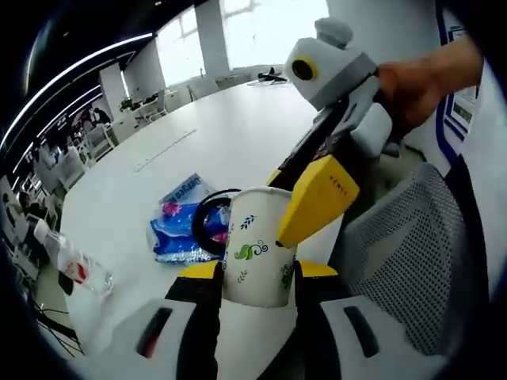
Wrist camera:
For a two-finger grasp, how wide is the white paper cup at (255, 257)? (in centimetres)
4.7 cm.
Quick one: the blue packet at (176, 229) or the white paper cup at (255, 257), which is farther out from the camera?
The blue packet.
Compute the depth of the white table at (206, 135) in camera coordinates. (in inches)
21.2 in.
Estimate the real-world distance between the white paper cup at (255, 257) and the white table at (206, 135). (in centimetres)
52.7 cm.
